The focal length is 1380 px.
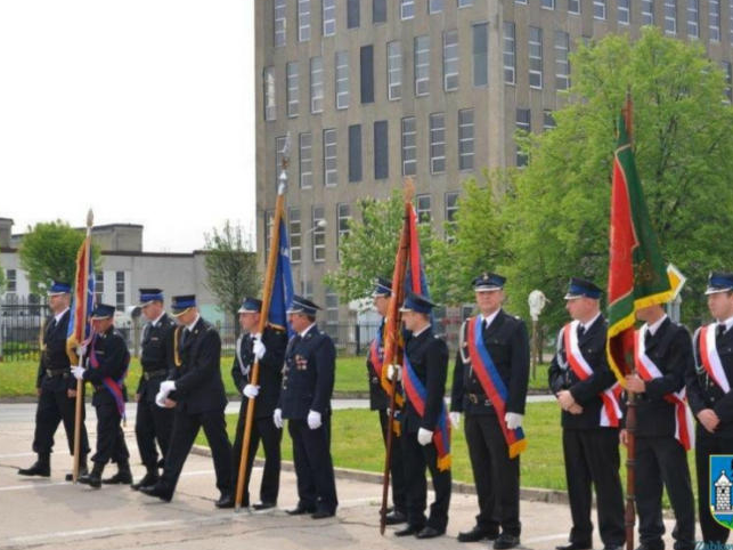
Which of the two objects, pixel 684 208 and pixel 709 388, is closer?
pixel 709 388

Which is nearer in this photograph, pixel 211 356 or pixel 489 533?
pixel 489 533

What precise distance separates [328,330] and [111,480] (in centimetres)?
6149

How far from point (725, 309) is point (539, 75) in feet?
197

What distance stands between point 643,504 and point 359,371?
33.8 meters

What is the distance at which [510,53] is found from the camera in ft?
219

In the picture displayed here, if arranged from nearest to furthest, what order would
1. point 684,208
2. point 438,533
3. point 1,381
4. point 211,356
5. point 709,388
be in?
point 709,388, point 438,533, point 211,356, point 1,381, point 684,208

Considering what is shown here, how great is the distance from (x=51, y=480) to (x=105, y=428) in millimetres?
1073

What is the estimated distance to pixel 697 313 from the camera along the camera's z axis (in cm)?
4566

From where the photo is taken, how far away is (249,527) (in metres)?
12.0

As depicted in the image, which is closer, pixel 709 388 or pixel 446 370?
pixel 709 388

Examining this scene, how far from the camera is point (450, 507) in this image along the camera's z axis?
13.2 metres

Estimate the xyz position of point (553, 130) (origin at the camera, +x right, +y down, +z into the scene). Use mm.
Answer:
(6238, -4812, 46098)

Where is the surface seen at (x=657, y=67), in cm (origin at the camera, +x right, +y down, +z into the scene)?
(935, -666, 4441)

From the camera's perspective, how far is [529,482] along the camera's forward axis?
14096 mm

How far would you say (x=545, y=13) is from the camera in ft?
224

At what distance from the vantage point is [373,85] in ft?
236

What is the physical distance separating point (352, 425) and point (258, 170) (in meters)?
58.2

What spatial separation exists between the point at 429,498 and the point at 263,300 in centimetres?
259

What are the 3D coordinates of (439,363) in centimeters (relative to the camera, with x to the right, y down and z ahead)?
(61, 74, 1152)

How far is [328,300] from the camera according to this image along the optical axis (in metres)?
77.5

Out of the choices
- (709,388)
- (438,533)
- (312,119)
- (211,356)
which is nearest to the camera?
(709,388)

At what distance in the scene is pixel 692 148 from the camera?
4349cm
